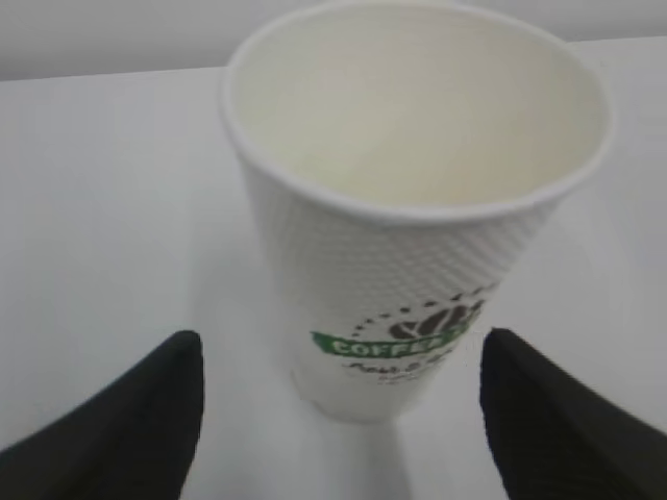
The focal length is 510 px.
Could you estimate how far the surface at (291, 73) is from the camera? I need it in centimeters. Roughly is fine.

14

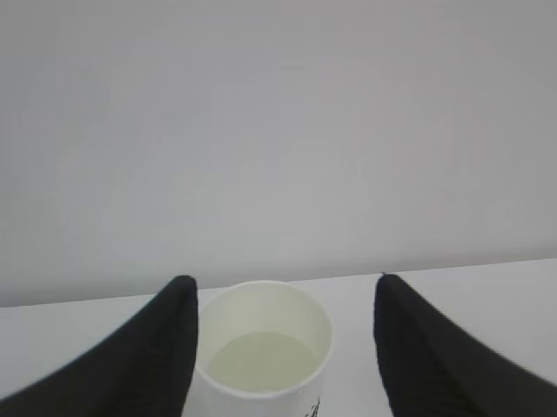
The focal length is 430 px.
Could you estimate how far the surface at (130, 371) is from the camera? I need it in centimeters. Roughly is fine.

7

